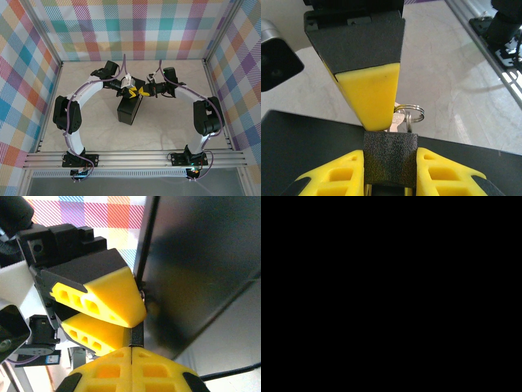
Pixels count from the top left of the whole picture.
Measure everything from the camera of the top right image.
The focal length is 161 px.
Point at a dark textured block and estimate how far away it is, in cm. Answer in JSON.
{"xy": [390, 156], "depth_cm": 8.4}
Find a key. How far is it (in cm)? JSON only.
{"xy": [398, 118], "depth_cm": 10.5}
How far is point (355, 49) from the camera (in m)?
0.084
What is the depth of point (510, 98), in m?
0.328
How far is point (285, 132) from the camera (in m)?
0.114
